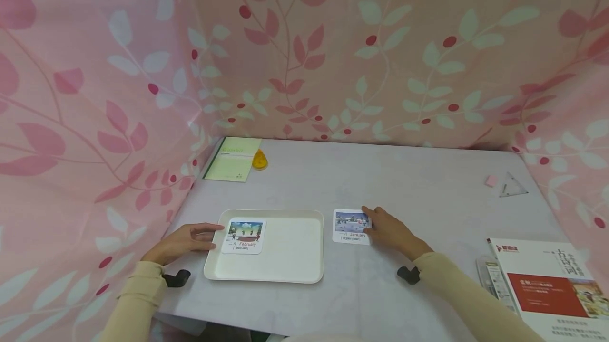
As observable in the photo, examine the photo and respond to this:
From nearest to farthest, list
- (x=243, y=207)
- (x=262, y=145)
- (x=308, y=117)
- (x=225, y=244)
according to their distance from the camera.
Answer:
(x=225, y=244) → (x=243, y=207) → (x=308, y=117) → (x=262, y=145)

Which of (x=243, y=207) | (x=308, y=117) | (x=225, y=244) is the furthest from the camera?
(x=308, y=117)

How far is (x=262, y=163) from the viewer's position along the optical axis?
0.724 m

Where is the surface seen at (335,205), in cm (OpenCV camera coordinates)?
(8.0, 10.4, 61.6)

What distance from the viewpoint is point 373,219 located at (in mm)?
542

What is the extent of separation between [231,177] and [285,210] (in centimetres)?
22.2

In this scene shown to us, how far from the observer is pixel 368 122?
2.279ft

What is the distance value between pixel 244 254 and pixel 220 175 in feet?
0.961

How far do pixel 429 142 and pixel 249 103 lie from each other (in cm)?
59.1

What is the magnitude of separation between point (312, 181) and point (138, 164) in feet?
1.389

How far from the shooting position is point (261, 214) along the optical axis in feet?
2.016

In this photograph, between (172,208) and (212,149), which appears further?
(212,149)

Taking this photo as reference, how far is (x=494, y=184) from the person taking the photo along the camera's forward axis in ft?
2.044

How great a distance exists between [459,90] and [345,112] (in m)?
0.295

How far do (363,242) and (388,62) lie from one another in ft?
1.610

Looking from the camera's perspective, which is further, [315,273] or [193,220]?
[193,220]

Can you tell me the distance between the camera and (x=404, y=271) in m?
0.467

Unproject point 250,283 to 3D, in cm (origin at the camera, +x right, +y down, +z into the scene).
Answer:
(-12.8, 28.4, 50.6)

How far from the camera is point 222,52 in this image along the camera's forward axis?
1.802 feet

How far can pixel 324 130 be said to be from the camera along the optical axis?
2.462 ft

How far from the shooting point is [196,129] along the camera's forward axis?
585mm

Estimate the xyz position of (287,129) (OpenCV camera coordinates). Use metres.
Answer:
(-0.066, -0.156, 0.754)

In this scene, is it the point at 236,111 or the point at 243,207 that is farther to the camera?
the point at 236,111
